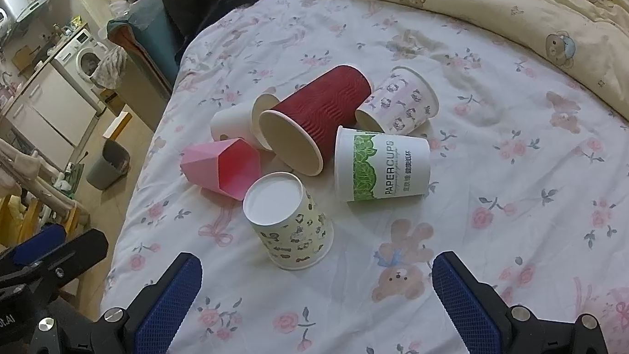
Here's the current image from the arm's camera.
Input: How should the green-labelled paper cup near (381,165) be displaced, using the camera's left/right, up/down and forward/back directions, so that it sits where the white cup near (232,124) is?
Output: 15.6 centimetres to the left, then 5.3 centimetres up, then 9.5 centimetres forward.
Input: Seen in the photo, is the green-labelled paper cup near (381,165) positioned left or right of the pink faceted cup near (222,168)?
Output: Right.
Input: right or left: where does the purple-print cup near (400,103) have to go to get to the yellow patterned paper cup near (291,222)?
Output: Left.
Input: If the yellow patterned paper cup near (291,222) is the reference, is the white cup near (232,124) farther from the camera or closer?
Output: Farther.
